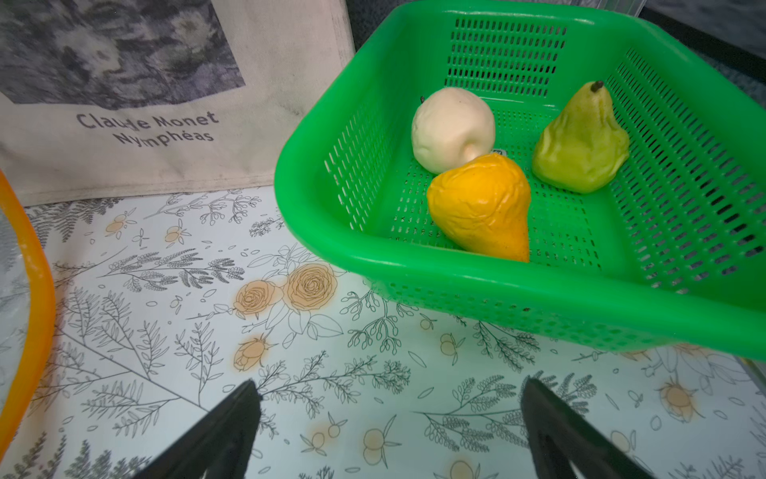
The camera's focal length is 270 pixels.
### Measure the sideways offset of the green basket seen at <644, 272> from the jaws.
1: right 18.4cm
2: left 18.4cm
1

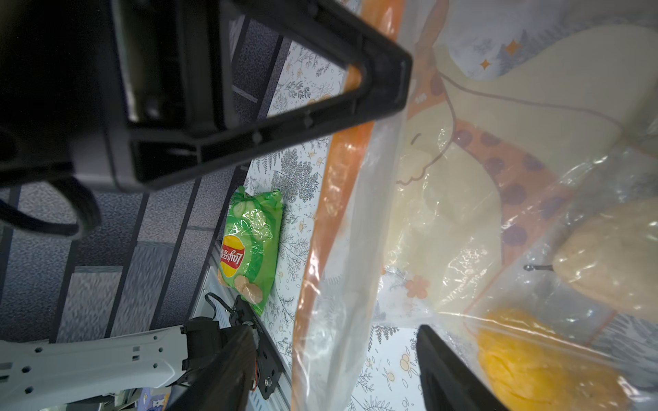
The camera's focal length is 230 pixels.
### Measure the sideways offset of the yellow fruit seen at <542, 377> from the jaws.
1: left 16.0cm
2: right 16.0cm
2

